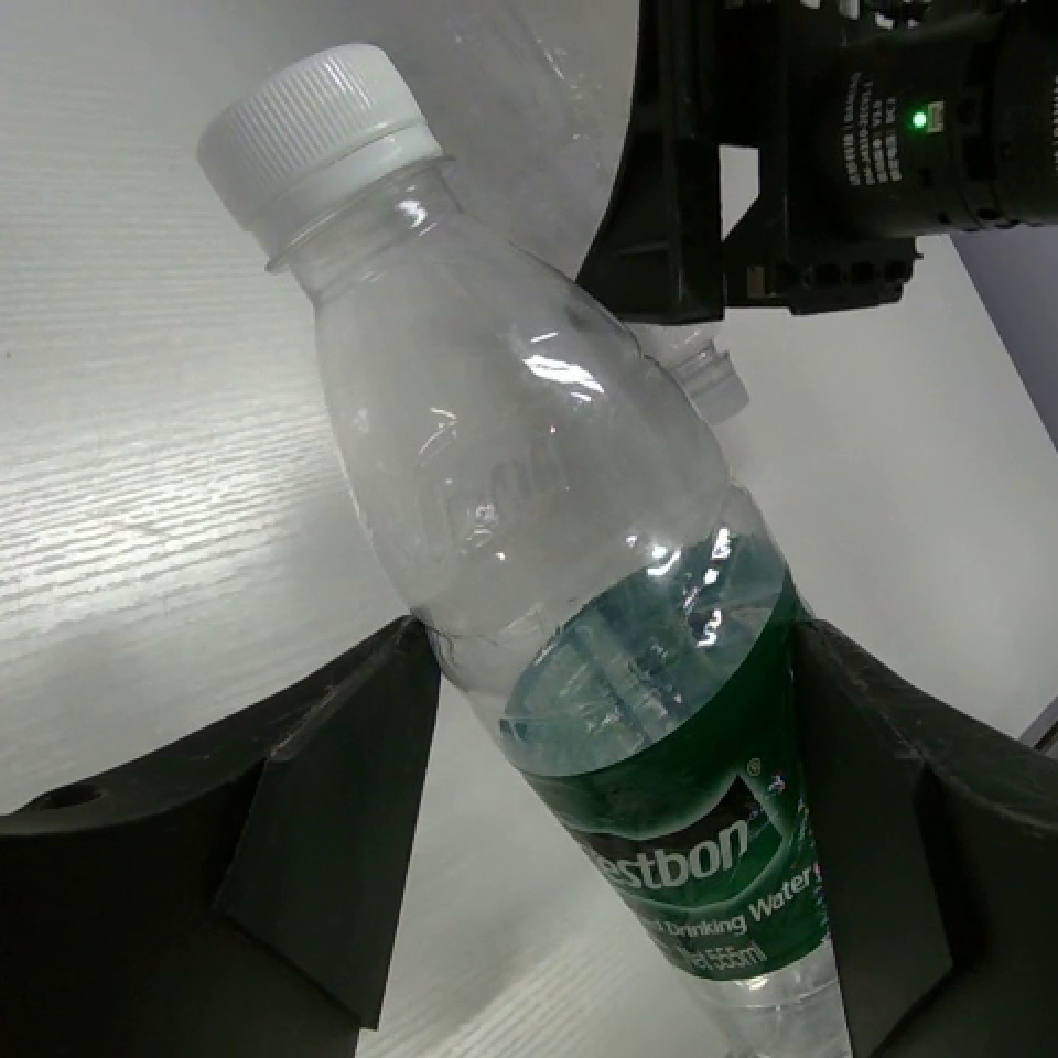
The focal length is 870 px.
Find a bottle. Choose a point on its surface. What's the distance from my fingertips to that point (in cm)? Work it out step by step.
Where the fingertips would meet: at (613, 635), depth ≈ 14.9 cm
Bottle: at (556, 516), depth ≈ 12.7 cm
Forward = object depth - fingertip depth = 12.7 - 14.9 = -2.2 cm
Right of the fingertips ≈ -0.7 cm
Down from the fingertips ≈ -2.0 cm
Distance = sqrt(forward^2 + right^2 + down^2) = sqrt((-2.2)^2 + (-0.7)^2 + (-2.0)^2) = 3.1 cm
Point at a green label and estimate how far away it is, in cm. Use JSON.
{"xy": [697, 832], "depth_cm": 13.6}
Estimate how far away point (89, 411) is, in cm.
23.4
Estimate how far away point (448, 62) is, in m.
0.36
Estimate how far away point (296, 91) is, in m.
0.11
